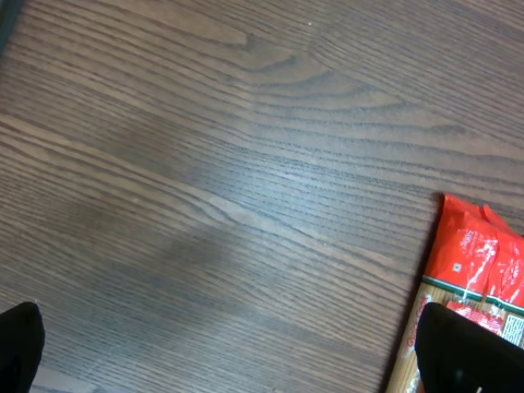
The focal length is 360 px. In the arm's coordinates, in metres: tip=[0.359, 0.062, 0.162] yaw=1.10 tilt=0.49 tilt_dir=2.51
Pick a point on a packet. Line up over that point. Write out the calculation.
Packet: pixel (488, 266)
Spot straight below the gripper: (203, 248)
Error right in the image: about 0.200 m
Error up in the image: about -0.010 m
Image right, in the arm's axes = (cos(yaw), sin(yaw)) = (cos(1.10), sin(1.10)) = (0.454, 0.891)
Image up, in the arm's axes = (-sin(yaw), cos(yaw)) = (-0.891, 0.454)
Move = error right * image right + error up * image up = 0.200 * (0.454, 0.891) + (-0.010) * (-0.891, 0.454) = (0.100, 0.174) m
New position = tip + move = (0.359, 0.062) + (0.100, 0.174) = (0.459, 0.236) m
Distance to move = sqrt(0.100^2 + 0.174^2) = 0.201 m
Lined up to begin with (within 0.02 m)? 0.201 >= 0.02, so no
